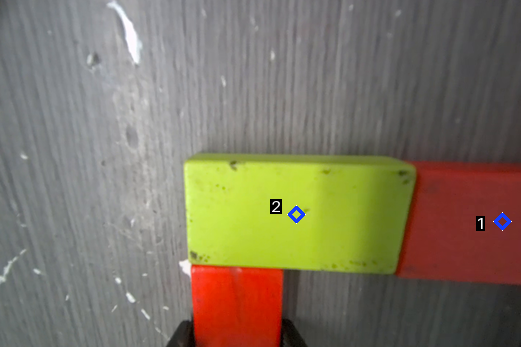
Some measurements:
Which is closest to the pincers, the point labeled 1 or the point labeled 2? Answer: the point labeled 2
